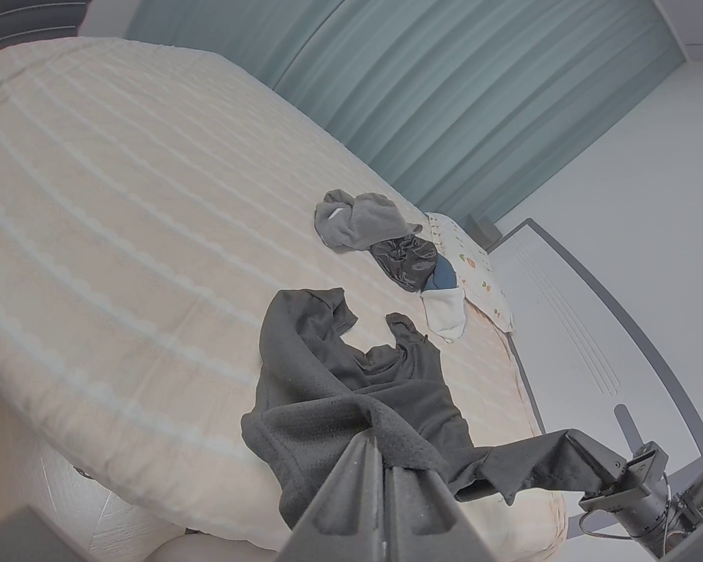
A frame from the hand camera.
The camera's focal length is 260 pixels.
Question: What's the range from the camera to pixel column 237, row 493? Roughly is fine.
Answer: The distance from the camera to pixel column 237, row 493 is 0.2 meters.

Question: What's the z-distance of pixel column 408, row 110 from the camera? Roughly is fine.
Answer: The estimated depth of pixel column 408, row 110 from the camera is 1.4 meters.

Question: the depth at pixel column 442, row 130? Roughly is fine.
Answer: The z-distance from the camera to pixel column 442, row 130 is 1.4 meters.

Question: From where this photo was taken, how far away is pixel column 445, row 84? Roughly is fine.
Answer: The distance from the camera to pixel column 445, row 84 is 1.2 meters.

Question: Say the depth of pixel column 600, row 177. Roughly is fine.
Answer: The distance from the camera to pixel column 600, row 177 is 1.0 meters.

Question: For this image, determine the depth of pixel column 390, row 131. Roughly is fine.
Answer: The camera is separated from pixel column 390, row 131 by 1.4 meters.

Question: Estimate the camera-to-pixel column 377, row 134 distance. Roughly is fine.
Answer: From where the picture was taken, pixel column 377, row 134 is about 1.5 meters away.

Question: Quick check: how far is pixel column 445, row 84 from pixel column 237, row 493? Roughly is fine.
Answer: As the crow flies, pixel column 445, row 84 to pixel column 237, row 493 is 1.8 meters.

